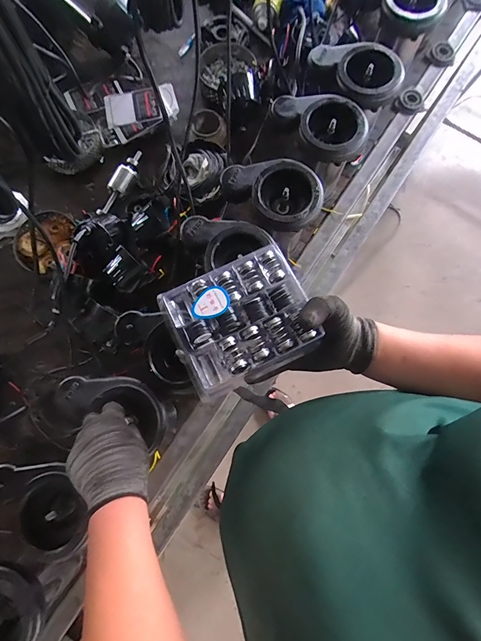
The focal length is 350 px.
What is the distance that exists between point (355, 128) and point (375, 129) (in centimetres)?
26.3

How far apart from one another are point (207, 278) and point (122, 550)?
300 mm

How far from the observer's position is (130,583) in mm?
323

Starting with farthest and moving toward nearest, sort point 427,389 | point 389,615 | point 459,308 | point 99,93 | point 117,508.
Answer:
point 459,308
point 99,93
point 427,389
point 117,508
point 389,615

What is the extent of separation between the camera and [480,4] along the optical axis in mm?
894

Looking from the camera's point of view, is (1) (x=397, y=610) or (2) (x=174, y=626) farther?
(2) (x=174, y=626)

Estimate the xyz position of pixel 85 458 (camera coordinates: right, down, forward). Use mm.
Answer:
(-190, 169, 426)

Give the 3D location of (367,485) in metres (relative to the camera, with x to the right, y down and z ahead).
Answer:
(0.104, 0.136, 0.287)

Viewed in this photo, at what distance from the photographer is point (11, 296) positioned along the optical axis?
0.74 meters

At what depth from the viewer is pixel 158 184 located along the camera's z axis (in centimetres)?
76.5

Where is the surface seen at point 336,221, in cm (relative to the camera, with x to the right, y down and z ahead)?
(21.2, -22.0, 77.2)

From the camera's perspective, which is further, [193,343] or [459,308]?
[459,308]

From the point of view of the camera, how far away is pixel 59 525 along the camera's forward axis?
20.38 inches

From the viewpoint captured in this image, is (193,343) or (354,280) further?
(354,280)

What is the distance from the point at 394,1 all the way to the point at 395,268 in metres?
1.06

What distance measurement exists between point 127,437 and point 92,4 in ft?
2.88

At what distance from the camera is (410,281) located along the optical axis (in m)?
1.57

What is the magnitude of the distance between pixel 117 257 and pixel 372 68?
0.57 m

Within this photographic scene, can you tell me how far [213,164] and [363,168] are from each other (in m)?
0.34

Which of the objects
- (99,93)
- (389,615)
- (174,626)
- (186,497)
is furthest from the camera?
(99,93)

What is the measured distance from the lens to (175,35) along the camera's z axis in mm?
856

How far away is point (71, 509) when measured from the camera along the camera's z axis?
0.52 metres

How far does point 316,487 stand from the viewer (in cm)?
30.8
